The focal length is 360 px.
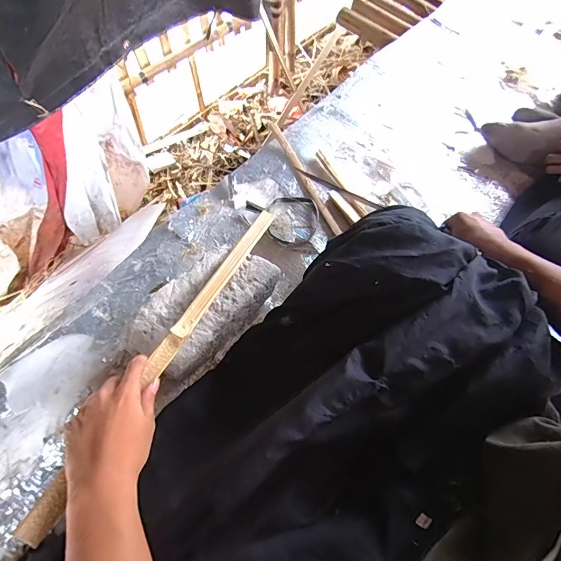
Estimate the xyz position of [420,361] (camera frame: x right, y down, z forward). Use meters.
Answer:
(0.157, 0.090, 0.408)

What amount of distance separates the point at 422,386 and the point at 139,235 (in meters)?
0.771

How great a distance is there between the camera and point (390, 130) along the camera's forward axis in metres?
0.848

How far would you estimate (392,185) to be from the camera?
2.560 feet

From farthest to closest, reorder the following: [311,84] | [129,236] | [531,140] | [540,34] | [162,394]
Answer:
[311,84]
[540,34]
[129,236]
[531,140]
[162,394]

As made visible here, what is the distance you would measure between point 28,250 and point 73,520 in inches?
41.90

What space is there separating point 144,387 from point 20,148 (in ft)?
2.414

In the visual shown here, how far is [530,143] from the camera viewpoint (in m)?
0.789

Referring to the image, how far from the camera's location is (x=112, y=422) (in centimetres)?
36.1

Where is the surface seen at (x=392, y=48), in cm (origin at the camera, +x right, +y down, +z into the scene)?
(29.7, -61.3, 96.4)

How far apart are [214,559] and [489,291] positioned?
1.358ft

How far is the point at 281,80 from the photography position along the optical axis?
154.3cm

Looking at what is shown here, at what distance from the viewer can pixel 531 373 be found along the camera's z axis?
39.5 centimetres

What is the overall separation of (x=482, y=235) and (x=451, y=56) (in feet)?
2.560

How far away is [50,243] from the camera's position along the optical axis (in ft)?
3.697

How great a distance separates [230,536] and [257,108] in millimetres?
1510

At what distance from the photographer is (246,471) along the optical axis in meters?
0.338

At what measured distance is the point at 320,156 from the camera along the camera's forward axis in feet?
2.599

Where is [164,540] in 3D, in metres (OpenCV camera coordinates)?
(-0.101, 0.226, 0.316)

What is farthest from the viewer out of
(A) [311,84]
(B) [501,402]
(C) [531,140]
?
(A) [311,84]

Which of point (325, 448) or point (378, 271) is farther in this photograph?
point (378, 271)

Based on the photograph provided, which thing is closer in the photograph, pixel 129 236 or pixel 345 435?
pixel 345 435

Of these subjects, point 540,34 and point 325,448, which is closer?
point 325,448
